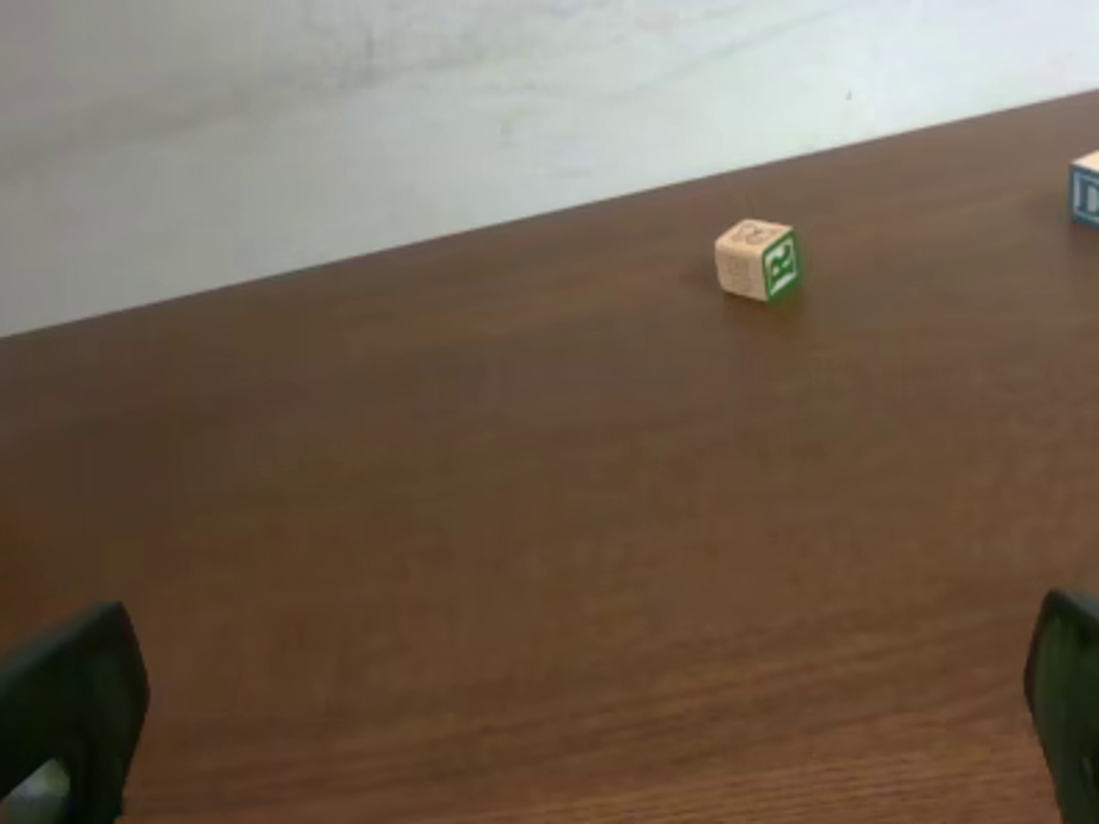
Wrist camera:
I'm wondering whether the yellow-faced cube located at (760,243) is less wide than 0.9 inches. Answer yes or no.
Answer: No.
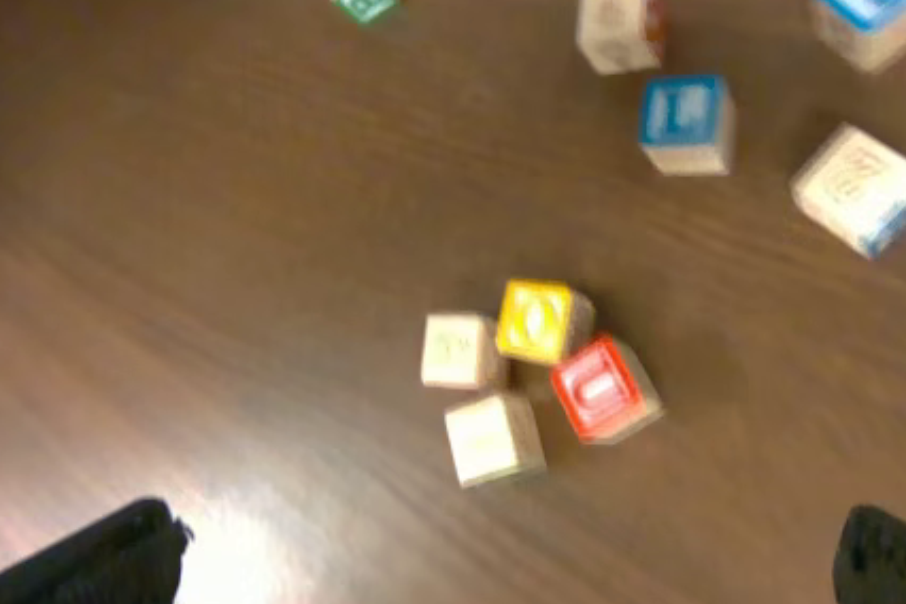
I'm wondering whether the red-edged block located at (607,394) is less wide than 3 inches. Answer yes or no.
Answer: Yes.
